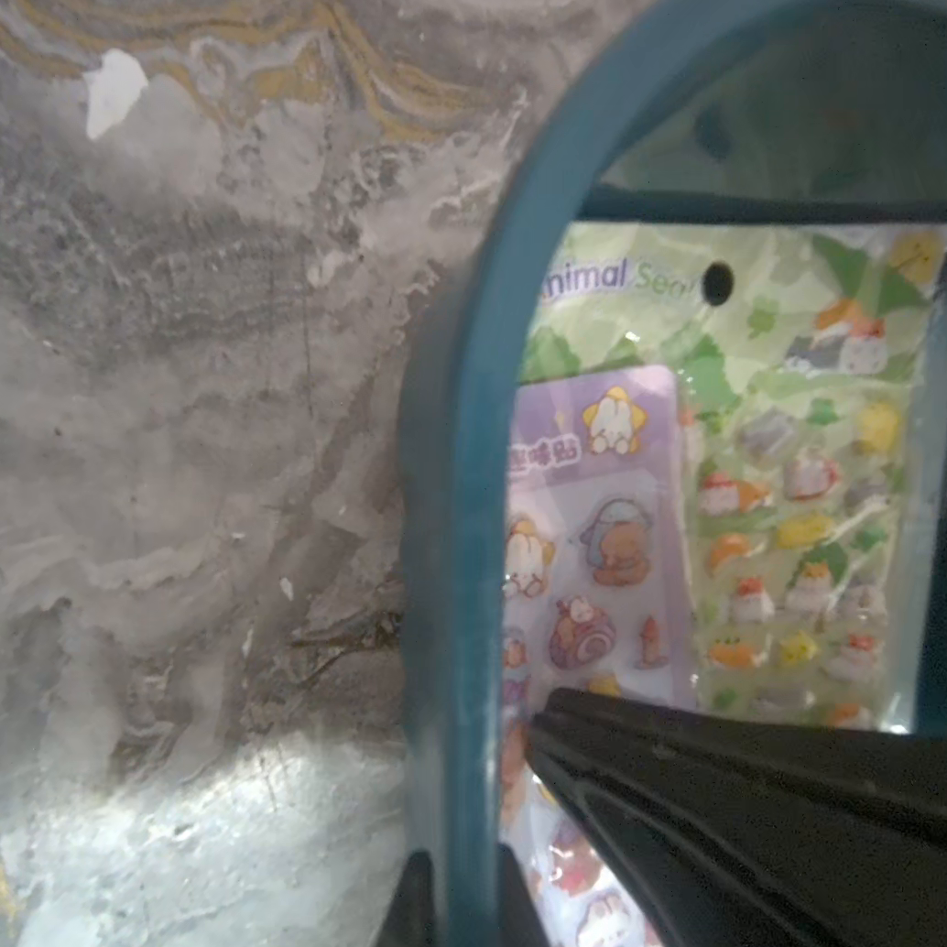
Prompt: What planar nudge makes the fingers point straight at the green animal sheet @ (805, 495)?
Options: right by 3.0 inches, then up by 1.3 inches | left by 3.0 inches, then down by 1.3 inches | left by 3.0 inches, then up by 1.3 inches | right by 3.0 inches, then down by 1.3 inches
Response: right by 3.0 inches, then up by 1.3 inches

Prompt: tool tip to the lilac sheet @ (597, 534), in tool frame
Options: right by 1.1 inches, then down by 1.2 inches, then forward by 1.9 inches | left by 1.1 inches, then up by 1.2 inches, then forward by 1.9 inches | left by 1.1 inches, then down by 1.2 inches, then forward by 1.9 inches | right by 1.1 inches, then up by 1.2 inches, then forward by 1.9 inches
Response: right by 1.1 inches, then up by 1.2 inches, then forward by 1.9 inches

Prompt: Question for the scene: gripper goes 1.2 inches ahead in its facing direction — is the green animal sheet @ (805, 495) still beyond it?
Options: Yes | No
Response: Yes

